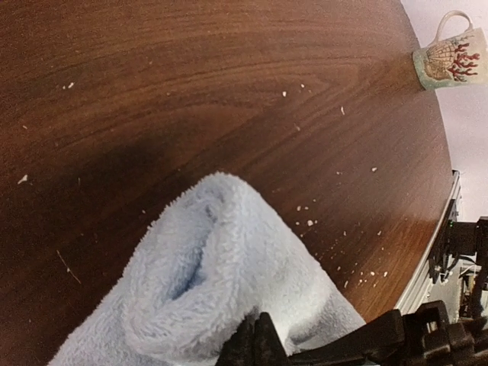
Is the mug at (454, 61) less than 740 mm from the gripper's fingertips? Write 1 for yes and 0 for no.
1
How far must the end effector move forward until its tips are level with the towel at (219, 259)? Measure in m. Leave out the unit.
0.005
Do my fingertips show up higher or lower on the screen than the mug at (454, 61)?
lower
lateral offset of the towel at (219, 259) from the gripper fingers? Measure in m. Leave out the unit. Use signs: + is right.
-0.012
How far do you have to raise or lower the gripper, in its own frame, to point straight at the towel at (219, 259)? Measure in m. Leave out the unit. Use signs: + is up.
0.029
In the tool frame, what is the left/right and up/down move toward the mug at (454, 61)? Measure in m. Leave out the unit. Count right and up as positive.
0.313, 0.156
